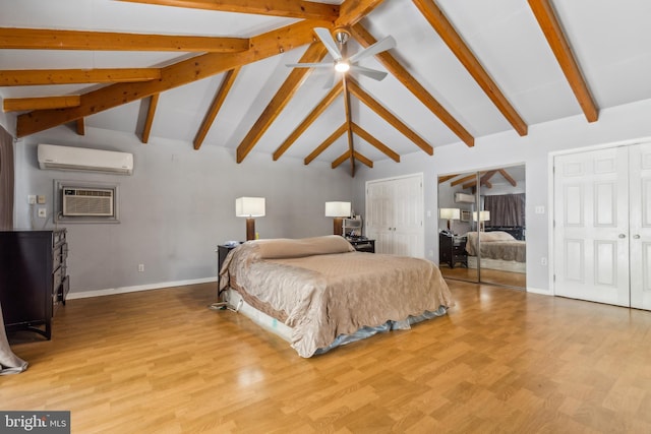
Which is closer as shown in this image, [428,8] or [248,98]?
[428,8]

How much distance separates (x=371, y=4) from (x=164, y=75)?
238cm

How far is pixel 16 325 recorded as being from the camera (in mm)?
2750

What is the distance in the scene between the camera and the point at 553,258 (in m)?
4.46

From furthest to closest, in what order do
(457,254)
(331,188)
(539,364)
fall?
(331,188) > (457,254) > (539,364)

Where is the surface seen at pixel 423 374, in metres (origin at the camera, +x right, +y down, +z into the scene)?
(0.69, 1.11, 2.17)

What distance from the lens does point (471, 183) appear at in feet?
17.7

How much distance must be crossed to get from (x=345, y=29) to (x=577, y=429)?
360 centimetres

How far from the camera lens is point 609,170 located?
3986 millimetres

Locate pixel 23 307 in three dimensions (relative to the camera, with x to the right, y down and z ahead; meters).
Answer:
(-2.68, 0.80, 2.74)

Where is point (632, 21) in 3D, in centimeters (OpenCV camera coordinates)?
(283, -180, 284)

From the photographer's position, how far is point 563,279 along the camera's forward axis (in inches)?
173

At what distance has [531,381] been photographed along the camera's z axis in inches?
80.9

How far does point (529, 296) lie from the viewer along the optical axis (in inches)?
174

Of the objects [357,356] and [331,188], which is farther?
[331,188]

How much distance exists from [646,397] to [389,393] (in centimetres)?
155

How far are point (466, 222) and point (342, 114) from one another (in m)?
2.91

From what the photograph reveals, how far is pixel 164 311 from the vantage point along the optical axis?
12.3 feet

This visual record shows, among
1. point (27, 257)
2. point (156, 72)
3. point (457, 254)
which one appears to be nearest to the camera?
point (27, 257)

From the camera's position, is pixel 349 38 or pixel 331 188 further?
pixel 331 188

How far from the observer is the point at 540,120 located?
4.49 meters

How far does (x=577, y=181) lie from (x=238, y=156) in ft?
17.7

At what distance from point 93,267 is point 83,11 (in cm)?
354
